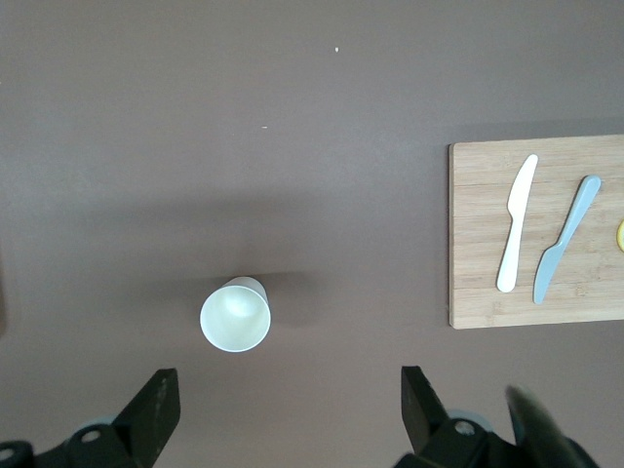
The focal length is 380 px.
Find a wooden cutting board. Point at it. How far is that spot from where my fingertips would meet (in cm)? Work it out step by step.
Where the fingertips would meet: pixel (289, 372), depth ≈ 16.4 cm
Wooden cutting board: pixel (586, 292), depth ≈ 48.7 cm
Forward = object depth - fingertip depth = 48.7 - 16.4 = 32.3 cm
Right of the fingertips ≈ 36.6 cm
Down from the fingertips ≈ 1.4 cm
Straight-line distance = √(forward² + right² + down²) = √(32.3² + 36.6² + 1.4²) = 48.8 cm
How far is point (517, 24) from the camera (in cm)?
45.0
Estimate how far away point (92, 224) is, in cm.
47.3
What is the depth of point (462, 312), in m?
0.490
